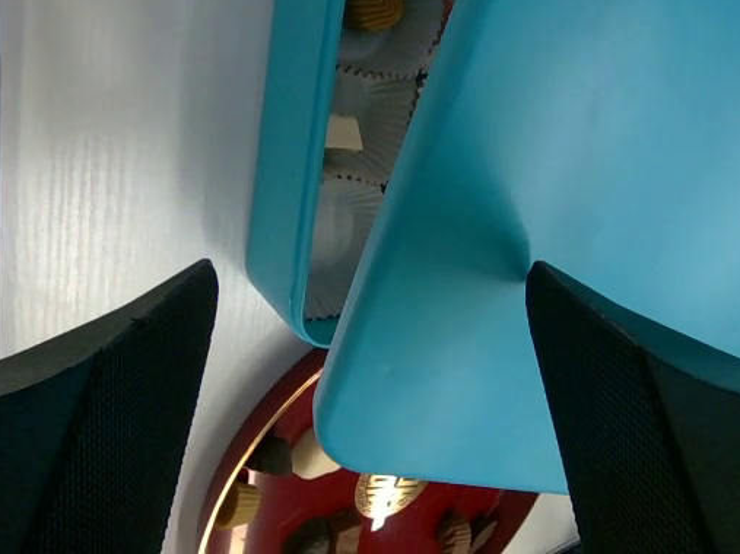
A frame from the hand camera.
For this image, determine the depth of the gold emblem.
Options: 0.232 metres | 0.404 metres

0.404 metres

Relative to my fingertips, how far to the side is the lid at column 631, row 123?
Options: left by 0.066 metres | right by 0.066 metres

right by 0.066 metres

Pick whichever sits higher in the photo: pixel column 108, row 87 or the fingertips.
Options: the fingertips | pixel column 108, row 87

pixel column 108, row 87

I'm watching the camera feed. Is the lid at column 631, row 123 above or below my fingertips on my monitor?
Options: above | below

above

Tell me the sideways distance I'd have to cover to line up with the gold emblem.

right by 0.001 metres

